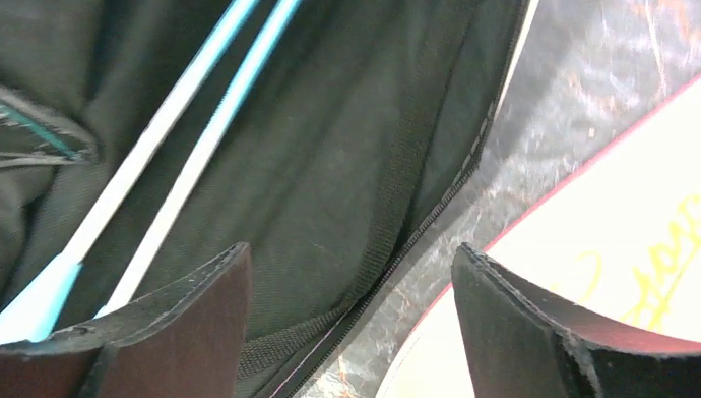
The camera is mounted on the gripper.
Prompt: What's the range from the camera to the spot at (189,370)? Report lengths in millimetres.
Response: Looks like 92 mm.

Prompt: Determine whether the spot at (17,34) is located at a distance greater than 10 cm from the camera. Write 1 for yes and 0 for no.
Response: 1

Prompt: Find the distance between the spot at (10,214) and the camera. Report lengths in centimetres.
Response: 19.4 cm from the camera.

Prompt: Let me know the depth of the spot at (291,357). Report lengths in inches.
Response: The camera is 9.0 in from the spot at (291,357).

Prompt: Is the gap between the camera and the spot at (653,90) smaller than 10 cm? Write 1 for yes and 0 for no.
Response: 0

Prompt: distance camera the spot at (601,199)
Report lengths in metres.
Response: I'd estimate 0.211 m.

